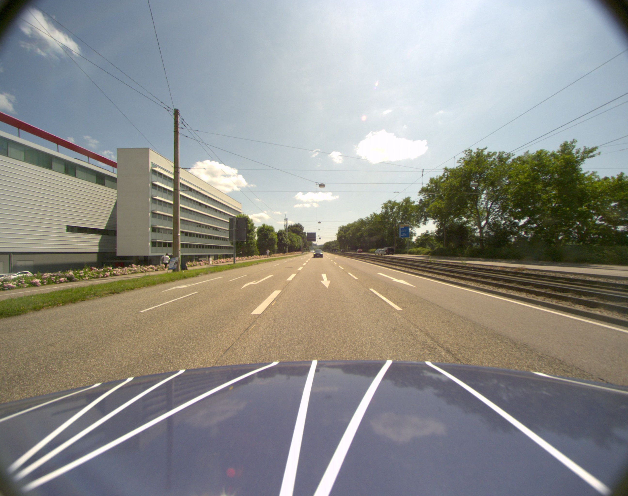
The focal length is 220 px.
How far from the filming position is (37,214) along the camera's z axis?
43577mm

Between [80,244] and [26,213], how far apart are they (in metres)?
10.8

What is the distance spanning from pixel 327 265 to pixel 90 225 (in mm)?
64851

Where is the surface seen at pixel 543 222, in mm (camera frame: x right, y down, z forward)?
(25152, -3024, 24332)

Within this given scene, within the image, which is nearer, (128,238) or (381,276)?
(381,276)

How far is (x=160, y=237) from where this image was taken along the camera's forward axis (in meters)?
54.0

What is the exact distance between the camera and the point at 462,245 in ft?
139

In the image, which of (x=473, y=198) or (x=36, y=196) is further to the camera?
(x=36, y=196)

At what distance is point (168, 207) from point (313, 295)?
206 feet

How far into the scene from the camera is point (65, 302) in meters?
7.32

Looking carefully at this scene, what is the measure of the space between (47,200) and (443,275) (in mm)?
71118

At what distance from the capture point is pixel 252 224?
39.7 m

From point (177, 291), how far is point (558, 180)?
1328 inches

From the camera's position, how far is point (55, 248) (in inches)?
1831

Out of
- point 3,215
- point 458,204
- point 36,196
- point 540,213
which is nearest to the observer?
point 540,213

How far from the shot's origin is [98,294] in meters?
8.60

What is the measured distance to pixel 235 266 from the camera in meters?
22.2

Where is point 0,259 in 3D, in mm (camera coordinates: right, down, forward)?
(-55294, 1589, 38760)

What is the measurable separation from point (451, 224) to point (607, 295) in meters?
42.6

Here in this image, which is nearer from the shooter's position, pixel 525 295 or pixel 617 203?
pixel 525 295

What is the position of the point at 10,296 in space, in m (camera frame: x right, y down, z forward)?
(-12.15, 1.83, 8.78)

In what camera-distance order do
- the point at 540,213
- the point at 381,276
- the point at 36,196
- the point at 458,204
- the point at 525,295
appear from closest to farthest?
the point at 525,295, the point at 381,276, the point at 540,213, the point at 458,204, the point at 36,196

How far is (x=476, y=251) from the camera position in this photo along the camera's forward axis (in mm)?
33987
